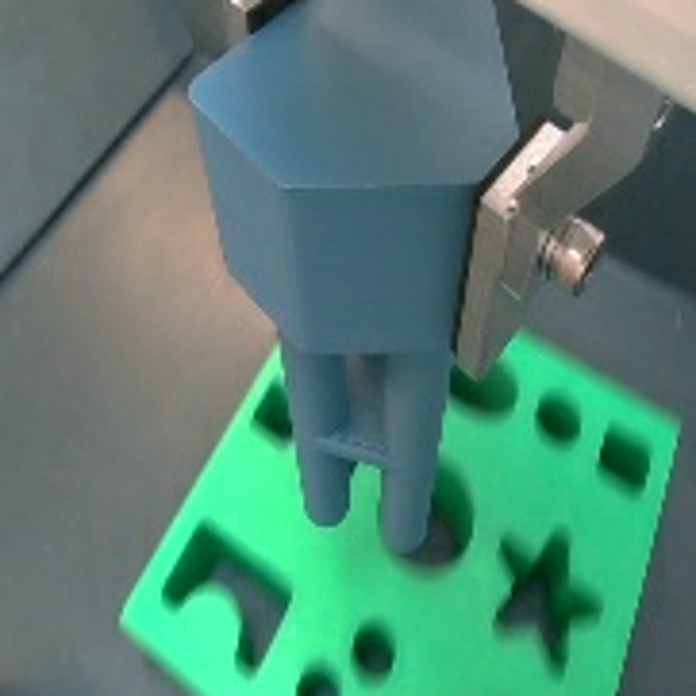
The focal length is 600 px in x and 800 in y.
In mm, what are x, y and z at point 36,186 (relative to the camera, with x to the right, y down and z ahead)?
(-252, -98, 484)

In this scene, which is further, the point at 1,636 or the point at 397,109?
the point at 1,636

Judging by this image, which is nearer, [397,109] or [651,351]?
[397,109]

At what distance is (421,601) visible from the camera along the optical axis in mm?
307

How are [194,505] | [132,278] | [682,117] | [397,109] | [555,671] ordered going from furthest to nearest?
[132,278]
[682,117]
[194,505]
[555,671]
[397,109]

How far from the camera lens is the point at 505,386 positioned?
0.377 metres

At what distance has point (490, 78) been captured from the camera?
133 millimetres

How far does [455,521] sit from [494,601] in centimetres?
6.1

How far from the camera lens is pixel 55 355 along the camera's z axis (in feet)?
1.425

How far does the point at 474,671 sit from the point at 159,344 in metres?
0.275

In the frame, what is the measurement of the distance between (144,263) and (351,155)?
0.385m

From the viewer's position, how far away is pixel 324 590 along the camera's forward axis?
310mm

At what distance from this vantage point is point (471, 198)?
0.118m

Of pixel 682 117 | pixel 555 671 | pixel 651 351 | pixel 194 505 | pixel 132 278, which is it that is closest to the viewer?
pixel 555 671

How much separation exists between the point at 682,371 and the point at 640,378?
31mm

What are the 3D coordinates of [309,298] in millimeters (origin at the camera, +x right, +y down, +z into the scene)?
(-9, -8, 136)

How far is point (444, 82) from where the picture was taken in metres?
0.132

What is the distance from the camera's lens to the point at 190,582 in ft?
1.112

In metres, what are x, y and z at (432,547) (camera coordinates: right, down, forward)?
(0.052, 0.092, 0.365)

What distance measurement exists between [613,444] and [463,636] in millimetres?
133

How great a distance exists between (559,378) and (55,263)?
379 mm

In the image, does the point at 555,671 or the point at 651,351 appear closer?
the point at 555,671

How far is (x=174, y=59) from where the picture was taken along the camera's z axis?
1.853 ft
